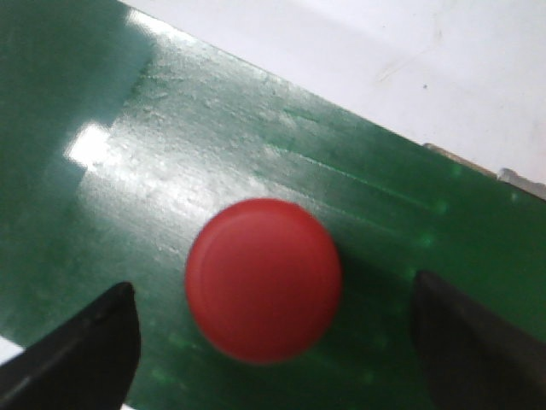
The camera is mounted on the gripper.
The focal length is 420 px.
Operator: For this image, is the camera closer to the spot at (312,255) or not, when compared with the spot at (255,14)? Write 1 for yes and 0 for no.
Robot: 1
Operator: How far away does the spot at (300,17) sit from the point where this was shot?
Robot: It's about 26.2 cm away.
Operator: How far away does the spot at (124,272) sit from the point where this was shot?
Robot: Estimated at 17.5 cm.
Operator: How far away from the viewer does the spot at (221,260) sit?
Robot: The camera is 12.0 cm from the spot at (221,260).
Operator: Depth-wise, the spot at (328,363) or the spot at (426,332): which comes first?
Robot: the spot at (426,332)
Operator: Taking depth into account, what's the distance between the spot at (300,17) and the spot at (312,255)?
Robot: The distance is about 19.1 cm.
